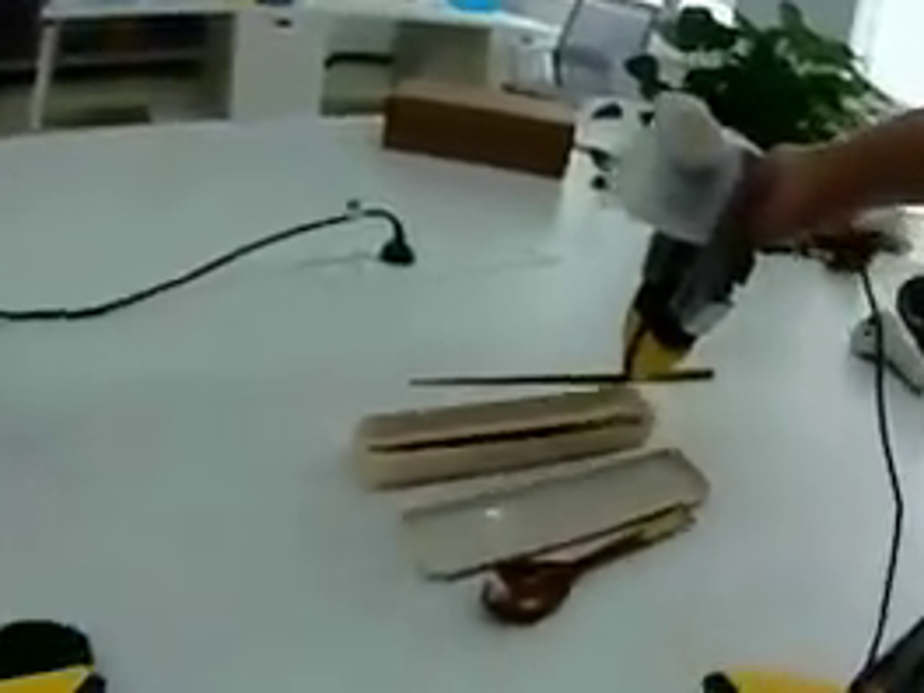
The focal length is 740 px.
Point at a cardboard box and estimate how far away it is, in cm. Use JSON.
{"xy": [453, 124], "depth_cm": 115.5}
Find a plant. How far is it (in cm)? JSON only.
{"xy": [782, 82], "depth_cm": 104.3}
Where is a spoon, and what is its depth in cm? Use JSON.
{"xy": [523, 589], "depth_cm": 41.3}
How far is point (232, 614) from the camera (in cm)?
38.4
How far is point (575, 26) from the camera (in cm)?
315.2
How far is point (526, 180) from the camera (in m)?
1.133
